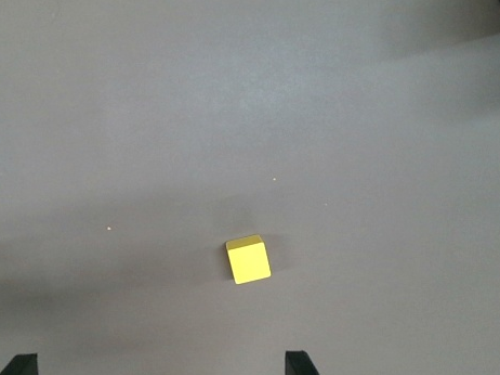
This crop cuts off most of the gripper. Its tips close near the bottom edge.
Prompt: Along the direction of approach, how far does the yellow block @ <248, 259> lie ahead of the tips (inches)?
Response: approximately 15.3 inches

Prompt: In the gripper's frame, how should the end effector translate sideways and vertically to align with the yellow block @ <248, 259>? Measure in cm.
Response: 9.2 centimetres to the right, then 5.5 centimetres down

